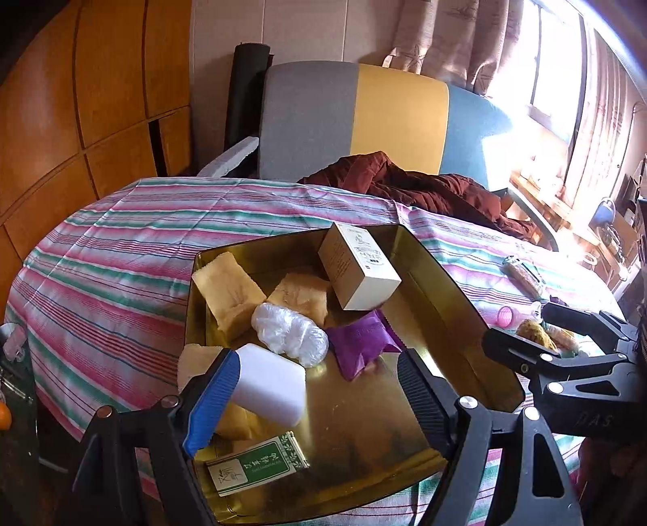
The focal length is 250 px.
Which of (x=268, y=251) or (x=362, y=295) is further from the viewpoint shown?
(x=268, y=251)

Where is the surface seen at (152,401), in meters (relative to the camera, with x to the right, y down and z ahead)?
(-0.166, 0.119, 0.187)

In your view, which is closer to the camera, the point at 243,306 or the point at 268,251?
the point at 243,306

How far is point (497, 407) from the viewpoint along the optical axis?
18.4 cm

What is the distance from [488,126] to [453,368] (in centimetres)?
108.7

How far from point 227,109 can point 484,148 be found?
3.796 feet

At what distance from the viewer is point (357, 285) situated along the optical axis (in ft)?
0.798

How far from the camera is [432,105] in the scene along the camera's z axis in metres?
0.728

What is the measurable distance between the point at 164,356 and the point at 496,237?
644mm

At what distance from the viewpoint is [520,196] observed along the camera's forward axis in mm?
778

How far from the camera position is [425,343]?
25.5cm

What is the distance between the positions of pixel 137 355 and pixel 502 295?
20.41 inches

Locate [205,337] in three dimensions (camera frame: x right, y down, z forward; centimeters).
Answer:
(-11.5, 5.7, 23.2)

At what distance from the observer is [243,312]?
228mm

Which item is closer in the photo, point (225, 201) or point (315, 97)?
point (225, 201)

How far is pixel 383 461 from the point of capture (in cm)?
16.8

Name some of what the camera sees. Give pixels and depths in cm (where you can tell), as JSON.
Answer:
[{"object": "cream box", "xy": [355, 267], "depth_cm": 24.9}, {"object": "green tea packet", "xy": [258, 465], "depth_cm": 13.7}, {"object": "white block", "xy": [271, 382], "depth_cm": 15.4}, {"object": "gold tin tray", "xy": [444, 291], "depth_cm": 26.6}, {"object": "clear plastic roll", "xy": [290, 334]}, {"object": "purple packet", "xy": [360, 343], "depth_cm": 22.1}]

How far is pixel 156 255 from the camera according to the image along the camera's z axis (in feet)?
1.108
